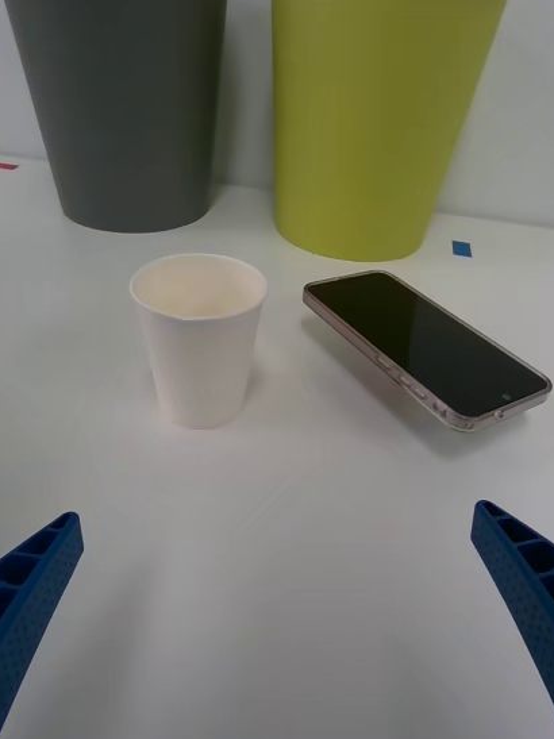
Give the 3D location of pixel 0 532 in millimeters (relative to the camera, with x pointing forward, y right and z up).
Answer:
(245, -128, -76)

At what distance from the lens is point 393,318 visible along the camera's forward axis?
14.00 inches

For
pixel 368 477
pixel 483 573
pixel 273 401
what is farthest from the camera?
pixel 273 401

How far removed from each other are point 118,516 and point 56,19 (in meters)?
0.387

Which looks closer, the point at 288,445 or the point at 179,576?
the point at 179,576

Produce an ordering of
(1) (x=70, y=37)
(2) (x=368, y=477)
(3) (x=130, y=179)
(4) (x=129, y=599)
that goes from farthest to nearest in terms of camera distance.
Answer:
(3) (x=130, y=179) > (1) (x=70, y=37) > (2) (x=368, y=477) > (4) (x=129, y=599)

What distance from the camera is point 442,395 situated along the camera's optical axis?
0.293m

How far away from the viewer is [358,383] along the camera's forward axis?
14.04 inches

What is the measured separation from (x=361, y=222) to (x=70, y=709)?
0.425 m

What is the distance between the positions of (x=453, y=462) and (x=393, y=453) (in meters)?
0.034

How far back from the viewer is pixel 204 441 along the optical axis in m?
0.303

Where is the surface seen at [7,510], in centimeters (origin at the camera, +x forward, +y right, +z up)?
(25.5, -13.1, -6.8)

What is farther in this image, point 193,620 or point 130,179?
point 130,179

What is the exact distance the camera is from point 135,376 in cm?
34.5

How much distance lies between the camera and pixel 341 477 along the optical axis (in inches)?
11.36

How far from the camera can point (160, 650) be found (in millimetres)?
209

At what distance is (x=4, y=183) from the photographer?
610mm

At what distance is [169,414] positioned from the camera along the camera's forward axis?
1.022 ft

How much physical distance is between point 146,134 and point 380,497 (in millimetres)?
379

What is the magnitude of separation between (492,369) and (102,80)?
1.253ft

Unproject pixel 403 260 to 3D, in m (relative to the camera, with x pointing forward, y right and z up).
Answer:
(0.524, 0.125, 0.108)

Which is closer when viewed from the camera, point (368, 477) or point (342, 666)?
point (342, 666)

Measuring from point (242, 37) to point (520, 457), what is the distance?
51.2 cm
